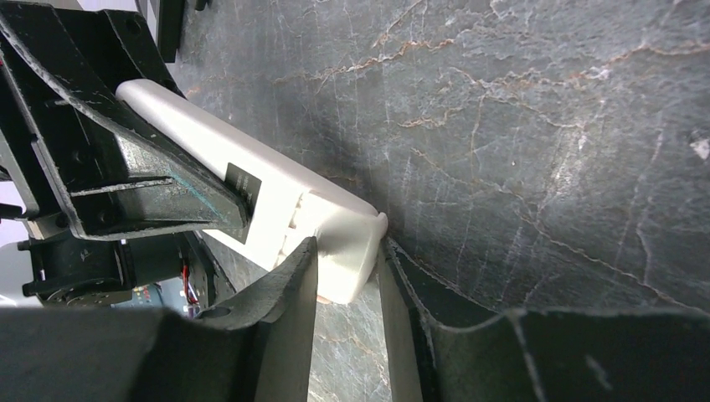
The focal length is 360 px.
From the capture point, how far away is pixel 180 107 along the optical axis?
0.156 meters

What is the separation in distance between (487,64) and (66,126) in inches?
6.76

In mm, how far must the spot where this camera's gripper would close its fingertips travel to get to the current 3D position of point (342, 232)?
9

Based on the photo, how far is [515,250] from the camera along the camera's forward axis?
10.7 centimetres

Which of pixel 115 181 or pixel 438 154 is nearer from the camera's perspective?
pixel 438 154

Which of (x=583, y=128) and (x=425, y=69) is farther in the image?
(x=425, y=69)

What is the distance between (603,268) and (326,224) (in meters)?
0.091

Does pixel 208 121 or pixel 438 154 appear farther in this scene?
pixel 208 121

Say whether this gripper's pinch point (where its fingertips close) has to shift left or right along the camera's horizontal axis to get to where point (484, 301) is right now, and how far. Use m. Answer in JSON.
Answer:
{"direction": "right", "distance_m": 0.045}

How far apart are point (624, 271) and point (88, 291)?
1.441ft

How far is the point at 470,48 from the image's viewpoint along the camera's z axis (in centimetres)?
10.8

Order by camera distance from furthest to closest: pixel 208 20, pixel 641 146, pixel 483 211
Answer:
pixel 208 20, pixel 483 211, pixel 641 146

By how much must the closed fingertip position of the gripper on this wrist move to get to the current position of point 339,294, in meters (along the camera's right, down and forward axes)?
(-0.004, 0.022, 0.005)

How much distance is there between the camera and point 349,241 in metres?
0.144

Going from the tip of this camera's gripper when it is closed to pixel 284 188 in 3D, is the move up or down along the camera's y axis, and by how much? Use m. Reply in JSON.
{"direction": "up", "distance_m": 0.022}

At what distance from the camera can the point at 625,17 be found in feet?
0.255

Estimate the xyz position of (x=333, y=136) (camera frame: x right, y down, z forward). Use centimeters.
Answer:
(-0.9, -3.1, 17.2)

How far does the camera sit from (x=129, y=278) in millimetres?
403

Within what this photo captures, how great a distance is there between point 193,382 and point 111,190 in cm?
15.1

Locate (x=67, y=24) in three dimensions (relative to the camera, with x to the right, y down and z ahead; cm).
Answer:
(-12.6, -7.8, 15.9)

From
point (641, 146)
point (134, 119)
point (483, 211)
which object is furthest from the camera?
point (134, 119)

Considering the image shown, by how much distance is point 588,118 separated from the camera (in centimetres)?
8.6

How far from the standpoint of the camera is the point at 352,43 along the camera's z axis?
0.150 meters

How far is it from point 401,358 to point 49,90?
0.173 meters

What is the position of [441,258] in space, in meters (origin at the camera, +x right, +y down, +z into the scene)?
(0.032, 0.020, 0.130)

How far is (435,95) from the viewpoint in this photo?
121 millimetres

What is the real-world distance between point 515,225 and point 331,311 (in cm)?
12.3
